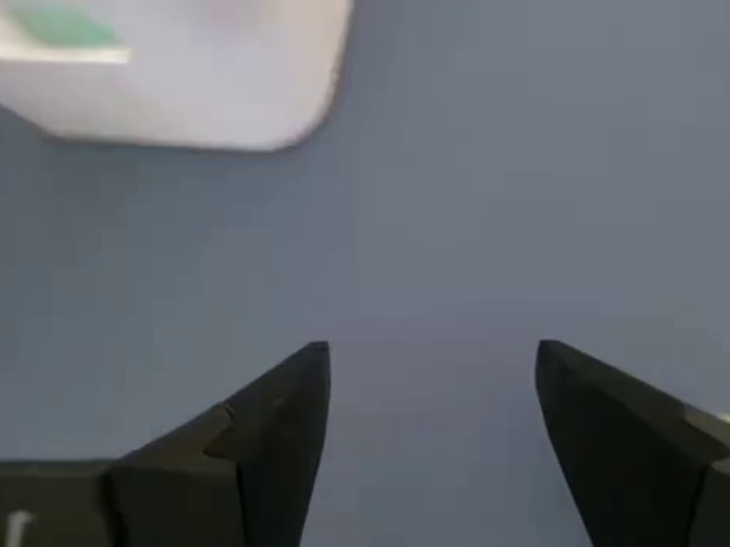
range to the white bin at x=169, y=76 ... 5 in
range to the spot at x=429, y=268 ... 6 in
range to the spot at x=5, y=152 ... 8 in
